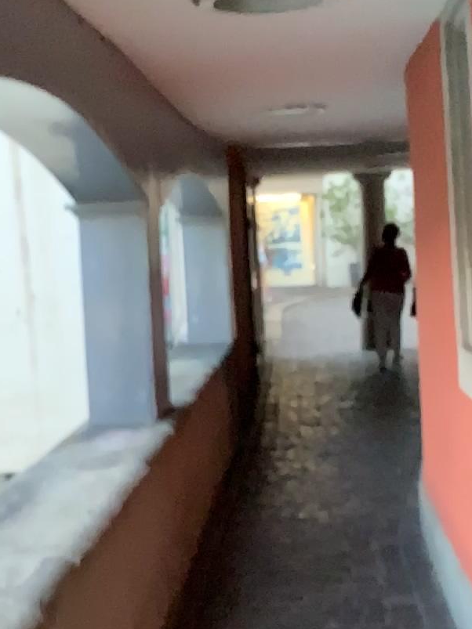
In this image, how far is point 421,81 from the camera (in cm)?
472

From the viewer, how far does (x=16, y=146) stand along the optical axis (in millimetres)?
3968

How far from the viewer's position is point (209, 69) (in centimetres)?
495

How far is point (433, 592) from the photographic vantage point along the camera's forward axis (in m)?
4.38

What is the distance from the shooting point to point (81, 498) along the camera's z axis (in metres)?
3.50

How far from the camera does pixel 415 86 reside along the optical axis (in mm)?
4790

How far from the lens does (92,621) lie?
2982 mm
